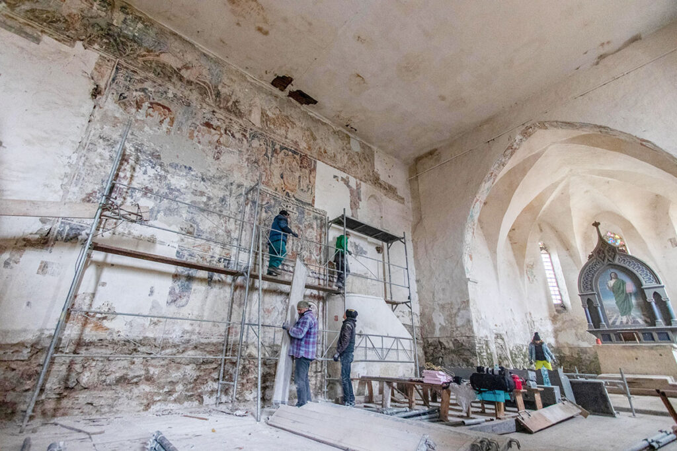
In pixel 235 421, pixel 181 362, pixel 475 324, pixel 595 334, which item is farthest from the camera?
pixel 595 334

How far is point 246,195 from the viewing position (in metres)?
6.13

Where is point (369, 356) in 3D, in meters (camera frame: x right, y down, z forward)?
(0.58, 2.50, 6.17)

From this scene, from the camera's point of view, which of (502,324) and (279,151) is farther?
(502,324)

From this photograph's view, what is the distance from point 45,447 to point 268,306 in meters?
3.40

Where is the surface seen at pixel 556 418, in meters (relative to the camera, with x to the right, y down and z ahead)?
(3.23, 2.87, 4.82)

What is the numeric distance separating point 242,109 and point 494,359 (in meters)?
8.21

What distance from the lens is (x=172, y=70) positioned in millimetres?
6031

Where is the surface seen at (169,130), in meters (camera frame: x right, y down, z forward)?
(-2.87, -1.62, 5.53)

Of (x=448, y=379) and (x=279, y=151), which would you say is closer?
(x=448, y=379)

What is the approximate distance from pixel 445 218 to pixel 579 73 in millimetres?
4448

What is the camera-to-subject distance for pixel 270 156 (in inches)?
268

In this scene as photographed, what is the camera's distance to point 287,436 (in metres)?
3.14

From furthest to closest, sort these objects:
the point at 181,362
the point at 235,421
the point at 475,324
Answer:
the point at 475,324 > the point at 181,362 > the point at 235,421

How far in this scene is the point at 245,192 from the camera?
6.13 metres

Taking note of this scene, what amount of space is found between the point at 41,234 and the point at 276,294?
3.37 m

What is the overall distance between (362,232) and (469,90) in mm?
4326

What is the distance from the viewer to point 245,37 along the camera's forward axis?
21.6 feet

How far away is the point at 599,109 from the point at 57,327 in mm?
9944

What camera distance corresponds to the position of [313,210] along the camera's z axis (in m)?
7.20

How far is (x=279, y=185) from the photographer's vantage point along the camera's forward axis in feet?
22.1

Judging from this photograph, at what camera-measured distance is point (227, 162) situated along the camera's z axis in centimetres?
608
